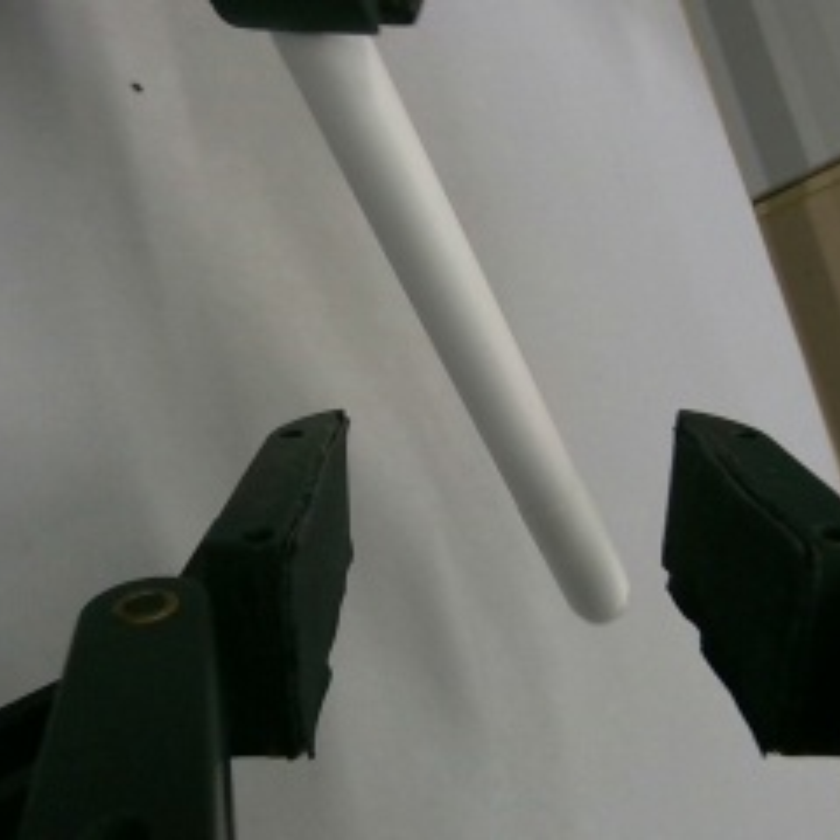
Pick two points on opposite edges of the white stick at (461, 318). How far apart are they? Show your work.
Actual size: about 1.1 cm
Edges: (432, 333), (495, 301)
Size in the image = sqrt((495 - 432)^2 + (333 - 301)^2) = 71 px
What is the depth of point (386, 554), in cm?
15.7
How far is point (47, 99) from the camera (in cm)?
13.0
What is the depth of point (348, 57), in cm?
10.6
